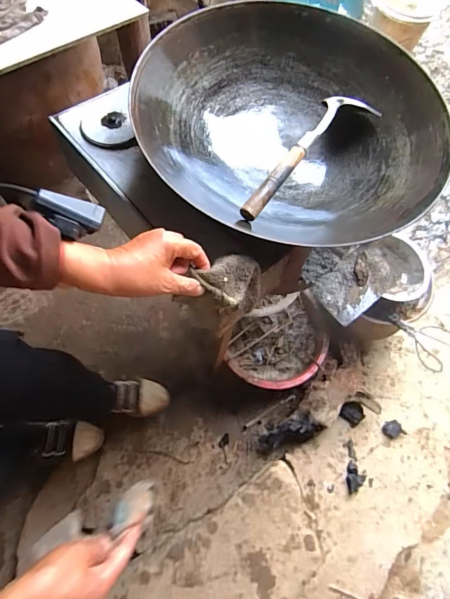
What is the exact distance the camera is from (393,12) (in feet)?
4.511

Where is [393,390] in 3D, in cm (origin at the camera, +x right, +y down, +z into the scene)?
(46.6, 22.2, 111.6)

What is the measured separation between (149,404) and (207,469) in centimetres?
21.9

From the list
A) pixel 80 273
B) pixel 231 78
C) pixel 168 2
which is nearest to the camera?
pixel 80 273

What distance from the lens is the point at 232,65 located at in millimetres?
649

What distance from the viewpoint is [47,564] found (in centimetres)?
45.3

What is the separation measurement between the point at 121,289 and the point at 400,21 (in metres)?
1.775

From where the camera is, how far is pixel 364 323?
109.3 centimetres

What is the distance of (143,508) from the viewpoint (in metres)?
0.544

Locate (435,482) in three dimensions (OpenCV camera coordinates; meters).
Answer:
(0.515, 0.414, 1.040)

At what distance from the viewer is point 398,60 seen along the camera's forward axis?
592 millimetres

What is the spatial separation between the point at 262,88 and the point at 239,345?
0.704m

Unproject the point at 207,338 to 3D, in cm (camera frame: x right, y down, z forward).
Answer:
(-4.9, 8.7, 116.5)

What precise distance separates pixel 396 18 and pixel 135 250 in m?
1.751

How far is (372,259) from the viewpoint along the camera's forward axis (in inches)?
29.77

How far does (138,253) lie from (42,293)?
0.954m

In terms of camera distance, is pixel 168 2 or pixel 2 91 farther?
pixel 168 2

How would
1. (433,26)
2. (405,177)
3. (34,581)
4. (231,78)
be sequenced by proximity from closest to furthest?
(34,581), (405,177), (231,78), (433,26)

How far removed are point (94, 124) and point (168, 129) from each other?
0.427ft

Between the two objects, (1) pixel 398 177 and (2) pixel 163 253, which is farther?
(1) pixel 398 177

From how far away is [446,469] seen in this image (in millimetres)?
1049

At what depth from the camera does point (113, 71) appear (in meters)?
1.288
